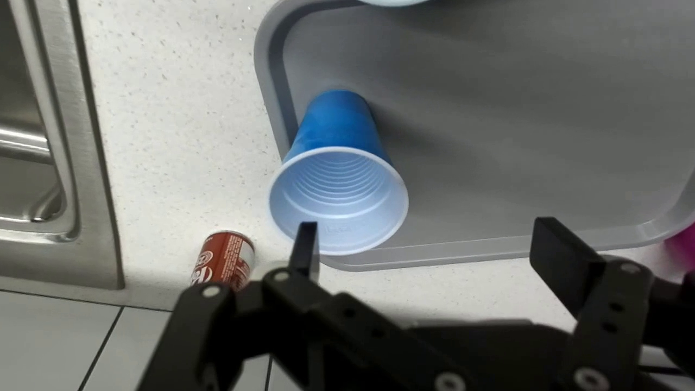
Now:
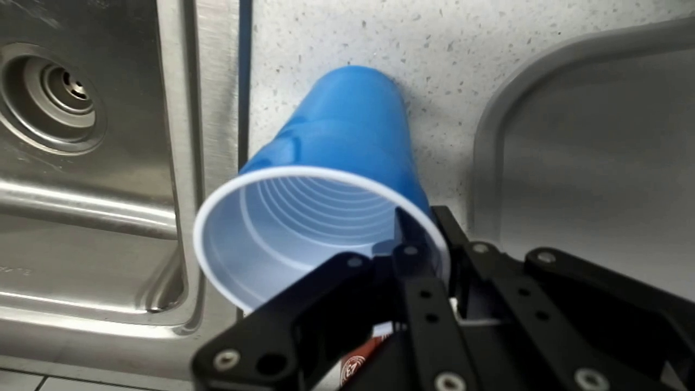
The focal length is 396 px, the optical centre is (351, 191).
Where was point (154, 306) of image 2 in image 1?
[37, 217]
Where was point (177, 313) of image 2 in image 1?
[58, 223]
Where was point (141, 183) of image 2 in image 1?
[35, 115]
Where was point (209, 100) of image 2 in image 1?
[49, 28]
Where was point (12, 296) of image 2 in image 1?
out of view
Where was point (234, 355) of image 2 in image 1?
on the gripper
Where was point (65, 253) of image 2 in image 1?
out of view
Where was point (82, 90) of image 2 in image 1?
out of view
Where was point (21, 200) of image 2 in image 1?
out of view
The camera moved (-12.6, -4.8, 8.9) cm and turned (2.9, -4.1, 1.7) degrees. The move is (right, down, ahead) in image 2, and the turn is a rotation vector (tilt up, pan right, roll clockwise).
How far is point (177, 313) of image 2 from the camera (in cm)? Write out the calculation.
Same point in image 1: (58, 223)
Lens distortion: small
With the camera's turn undone = (58, 223) rotated by (-2.9, 4.1, -1.7) degrees = (100, 249)
Shift in x = 100 - 177 = -77 px
Pixels from centre = 100 - 351 = -251 px
Depth = (focal length · move right - pixels from centre · move ahead) / shift = (396 · (-12.6) - (-251) · 8.9) / (-77) = (-4989.6 - (-2233.9)) / (-77) = -2755.7 / (-77) = 35.8 cm
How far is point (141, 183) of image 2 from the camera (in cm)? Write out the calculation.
Same point in image 1: (35, 115)
Lens distortion: small
With the camera's turn undone = (35, 115) rotated by (-2.9, 4.1, -1.7) degrees = (79, 147)
Shift in x = 79 - 141 = -62 px
Pixels from centre = 79 - 351 = -272 px
Depth = (focal length · move right - pixels from centre · move ahead) / shift = (396 · (-12.6) - (-272) · 8.9) / (-62) = (-4989.6 - (-2420.8)) / (-62) = -2568.8 / (-62) = 41.4 cm
